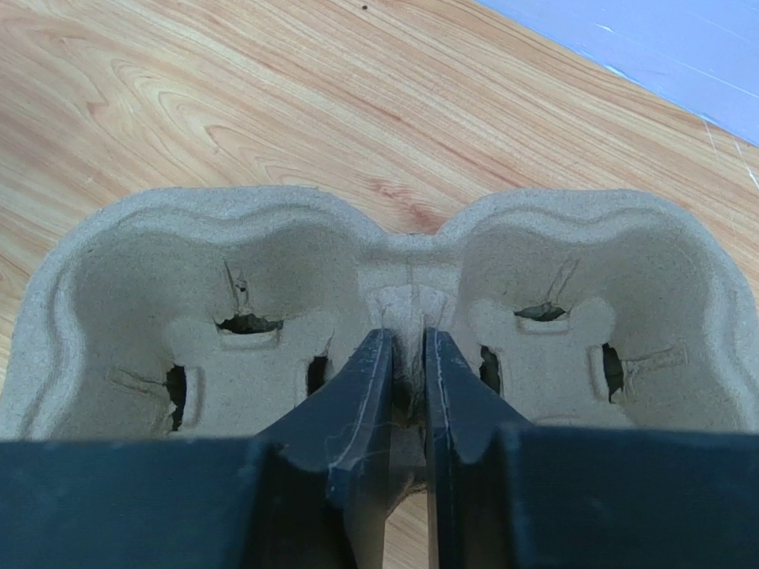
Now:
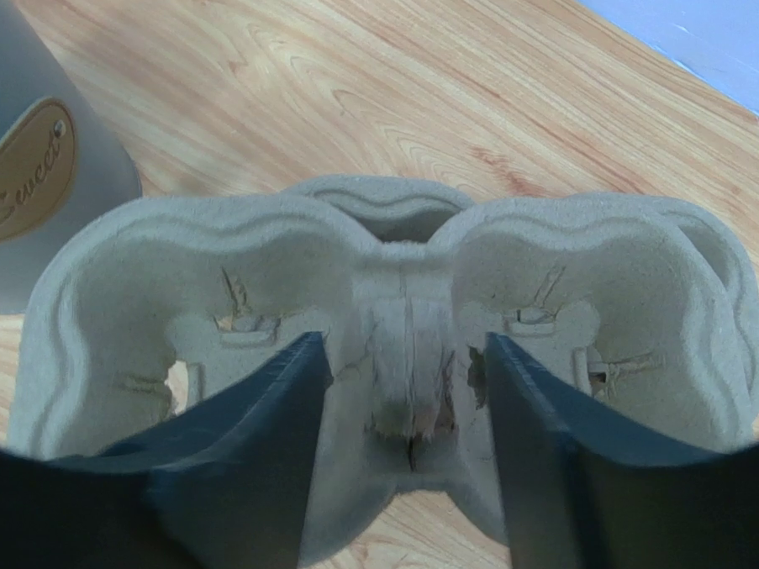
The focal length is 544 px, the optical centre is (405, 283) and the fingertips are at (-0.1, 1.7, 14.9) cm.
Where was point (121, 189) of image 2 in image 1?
out of view
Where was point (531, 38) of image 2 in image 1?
[438, 52]
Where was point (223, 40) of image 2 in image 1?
[81, 80]
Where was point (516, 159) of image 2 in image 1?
[420, 189]
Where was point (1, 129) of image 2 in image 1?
out of view
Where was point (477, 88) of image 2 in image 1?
[375, 112]
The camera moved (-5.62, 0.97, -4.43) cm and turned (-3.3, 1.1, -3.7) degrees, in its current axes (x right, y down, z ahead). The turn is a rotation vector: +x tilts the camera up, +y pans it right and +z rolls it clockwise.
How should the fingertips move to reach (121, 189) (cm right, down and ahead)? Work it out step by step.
Same point in image 1: out of view, so can't triangulate
Depth by eye ~ 24.5 cm
Right of the camera = (x - centre x) * depth / focal length = (121 - 405) * 24.5 / 544 = -12.8 cm
Down from the camera = (y - centre y) * depth / focal length = (189 - 283) * 24.5 / 544 = -4.2 cm
From the fingertips = (right, down, depth) - fingertips = (-12.8, -4.2, 24.5) - (-0.1, 1.7, 14.9) = (-12.7, -5.9, 9.6) cm
Between the fingers? no
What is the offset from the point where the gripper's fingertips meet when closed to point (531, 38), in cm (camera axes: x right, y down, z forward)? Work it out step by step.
Same point in image 1: (438, 52)
Lens distortion: small
With the camera's turn undone = (438, 52) rotated by (3.3, -1.1, 3.7) degrees = (445, 17)
Parallax in x = 445 - 531 = -86 px
Pixels from centre = 445 - 405 = 40 px
Depth = (focal length * move right - pixels from centre * move ahead) / parallax = (544 * (-5.62) - 40 * (-4.43)) / (-86) = (-3057.28 - (-177.2)) / (-86) = -2880.08 / (-86) = 33.5 cm
Right of the camera = (x - centre x) * depth / focal length = (531 - 405) * 33.5 / 544 = 7.8 cm
Down from the camera = (y - centre y) * depth / focal length = (38 - 283) * 33.5 / 544 = -15.1 cm
From the fingertips = (right, down, depth) - fingertips = (7.8, -15.1, 33.5) - (-0.1, 1.7, 14.9) = (7.9, -16.8, 18.6) cm
Between the fingers? no
